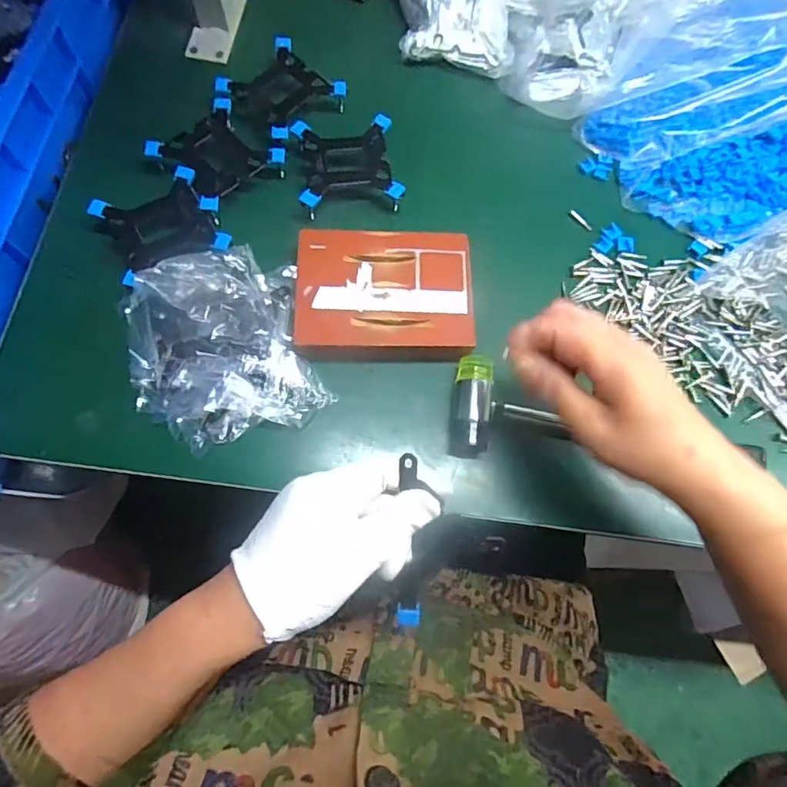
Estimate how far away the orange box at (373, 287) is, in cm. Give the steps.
Edge pixels: (294, 293), (472, 293)
Physical size ≈ 14.1 cm
Size in pixels = 472 - 294 = 178 px
Focal length ≈ 510 px
Distance = focal length × physical size / size in pixels = 510 × 14.1 / 178 = 40.4 cm
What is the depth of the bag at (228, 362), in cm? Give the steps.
Edge pixels: (188, 254), (233, 442)
Physical size ≈ 14.6 cm
Size in pixels = √((233 - 188)² + (442 - 254)²) = 193 px
Distance = focal length × physical size / size in pixels = 510 × 14.6 / 193 = 38.6 cm
